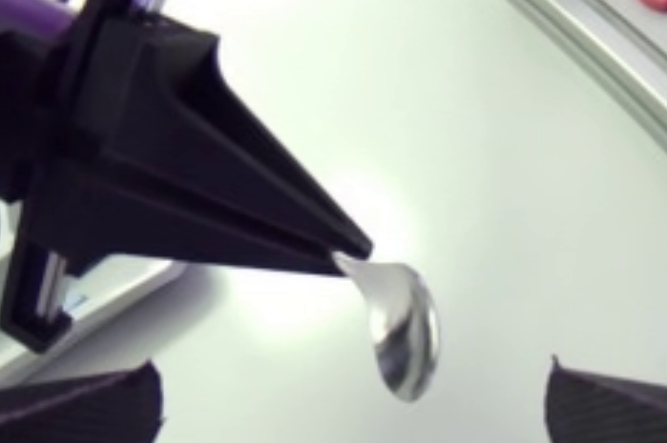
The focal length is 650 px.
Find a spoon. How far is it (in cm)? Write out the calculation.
Location: (402, 332)
Edge pixels: (378, 264), (426, 389)
Span in the image = sqrt((426 - 378)^2 + (389 - 264)^2) = 134 px
Actual span ≈ 3.3 cm
Depth = focal length * actual span / span in the image = 650 * 3.3 / 134 = 16.0 cm
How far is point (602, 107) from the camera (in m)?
0.35
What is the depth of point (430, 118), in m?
0.39
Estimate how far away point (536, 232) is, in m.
0.33
